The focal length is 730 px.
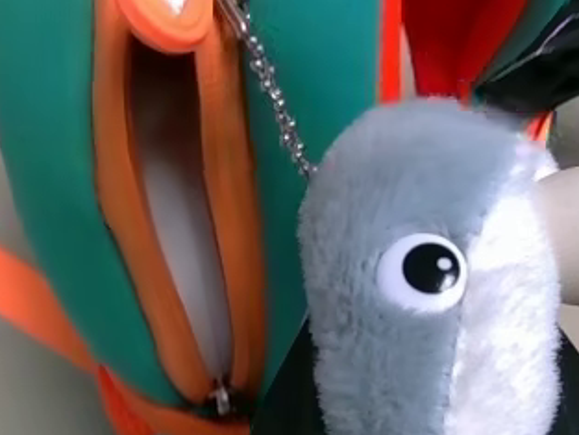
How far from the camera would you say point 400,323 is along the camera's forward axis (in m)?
0.077

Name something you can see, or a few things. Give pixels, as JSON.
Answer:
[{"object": "zip", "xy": [230, 206]}]

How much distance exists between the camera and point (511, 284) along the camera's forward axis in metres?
0.077

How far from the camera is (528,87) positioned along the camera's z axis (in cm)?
21.0

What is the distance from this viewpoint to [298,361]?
0.098m

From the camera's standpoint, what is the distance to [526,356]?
78mm

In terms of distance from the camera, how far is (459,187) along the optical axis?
0.080 metres

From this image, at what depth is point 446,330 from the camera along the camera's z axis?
76 millimetres

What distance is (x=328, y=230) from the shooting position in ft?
0.273
